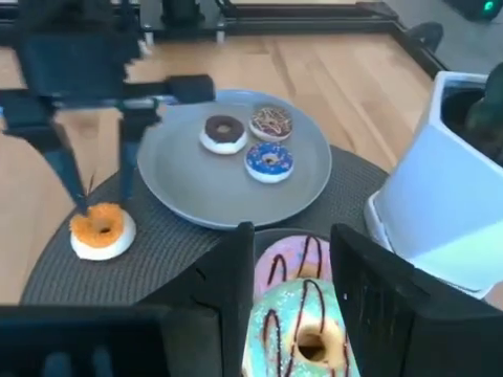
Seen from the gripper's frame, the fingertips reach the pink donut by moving 2cm to the right, 9cm down and 13cm forward.
